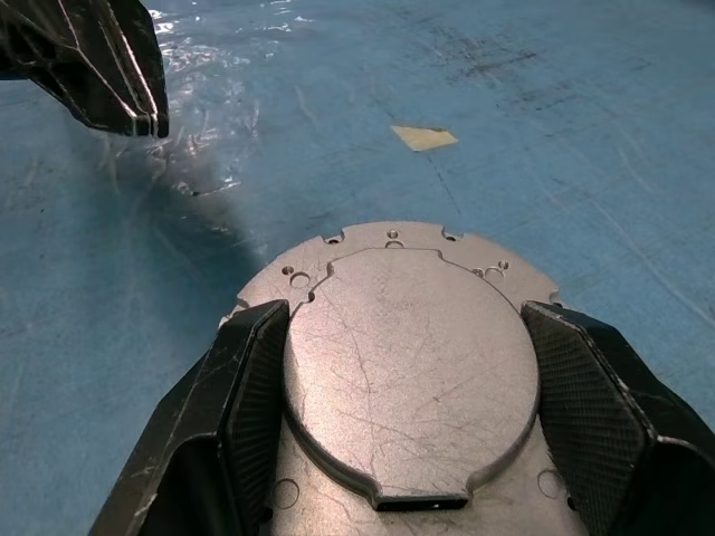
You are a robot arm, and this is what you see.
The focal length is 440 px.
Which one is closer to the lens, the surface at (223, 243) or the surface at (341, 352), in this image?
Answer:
the surface at (341, 352)
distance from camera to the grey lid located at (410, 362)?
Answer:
88 mm
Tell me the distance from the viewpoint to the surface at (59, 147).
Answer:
230 mm
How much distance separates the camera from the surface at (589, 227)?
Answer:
175 mm
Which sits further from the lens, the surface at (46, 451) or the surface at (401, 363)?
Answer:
the surface at (46, 451)
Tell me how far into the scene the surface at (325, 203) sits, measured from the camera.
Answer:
191 mm
